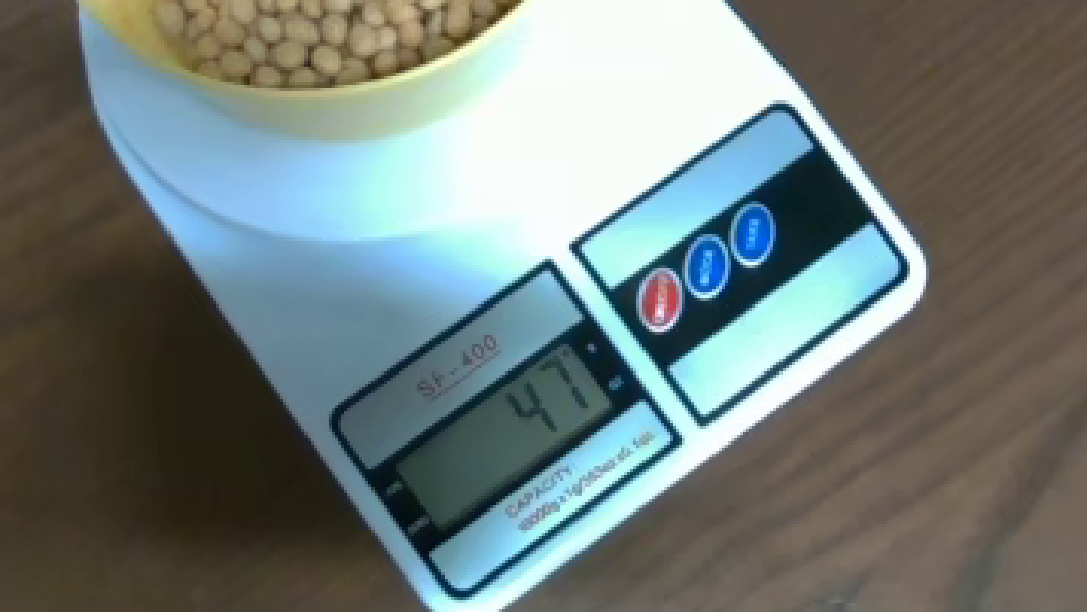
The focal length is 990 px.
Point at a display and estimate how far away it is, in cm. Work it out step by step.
Location: (546, 406)
Edges: (419, 497), (590, 375)
Span in pixels = √((590 - 419)² + (497 - 375)²) = 210 px
Real span ≈ 5.1 cm
Depth = focal length × real span / span in pixels = 990 × 5.1 / 210 = 24.0 cm
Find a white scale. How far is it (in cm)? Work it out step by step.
Location: (540, 284)
Edges: (252, 345), (722, 3)
Span in pixels = √((722 - 252)² + (345 - 3)²) = 581 px
Real span ≈ 14.9 cm
Depth = focal length × real span / span in pixels = 990 × 14.9 / 581 = 25.4 cm
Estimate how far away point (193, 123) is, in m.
0.238
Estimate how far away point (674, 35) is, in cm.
25.3
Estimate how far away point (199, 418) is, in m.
0.263
